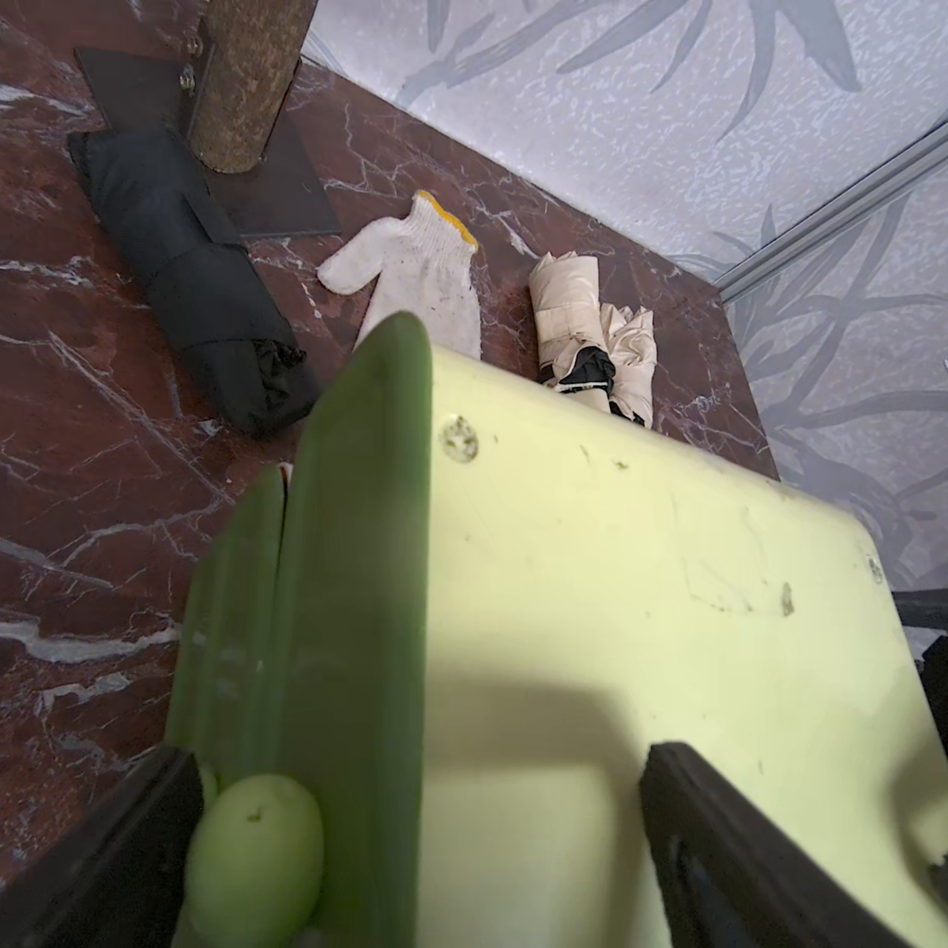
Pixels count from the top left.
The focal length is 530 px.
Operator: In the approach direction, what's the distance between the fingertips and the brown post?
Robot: 31.1 centimetres.
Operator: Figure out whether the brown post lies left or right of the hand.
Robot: Left.
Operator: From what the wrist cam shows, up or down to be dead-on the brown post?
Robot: Up.
